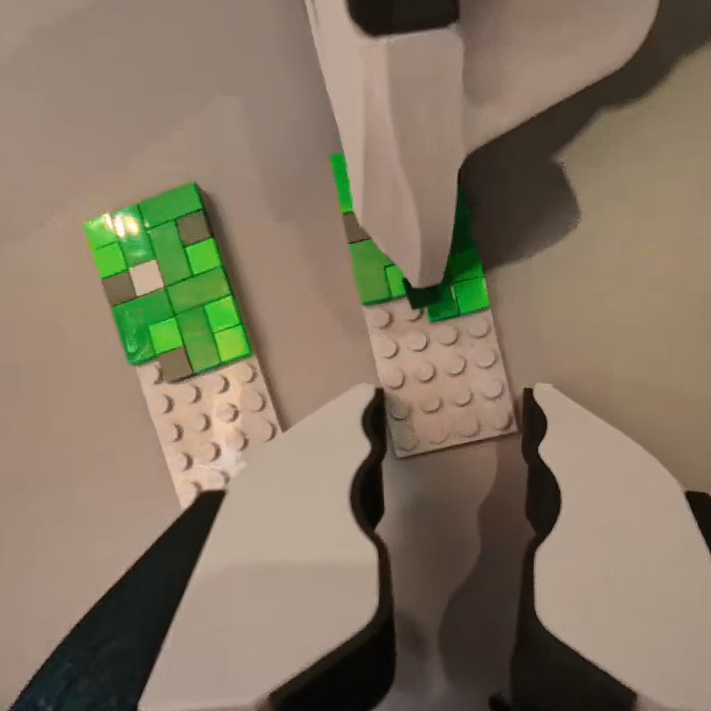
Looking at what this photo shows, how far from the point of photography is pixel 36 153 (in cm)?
18.5

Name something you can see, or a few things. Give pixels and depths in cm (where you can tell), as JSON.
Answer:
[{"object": "grey studded plate", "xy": [440, 392], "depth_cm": 14.6}, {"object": "small dark green tile", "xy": [422, 299]}]

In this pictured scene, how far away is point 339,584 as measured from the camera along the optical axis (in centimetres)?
7.5

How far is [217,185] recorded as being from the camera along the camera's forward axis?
0.561 ft

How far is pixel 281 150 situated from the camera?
168 millimetres

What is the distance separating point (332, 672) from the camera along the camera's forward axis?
0.063 meters

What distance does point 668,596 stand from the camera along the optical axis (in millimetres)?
65

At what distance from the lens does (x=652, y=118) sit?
0.145m

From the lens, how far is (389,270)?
0.150m
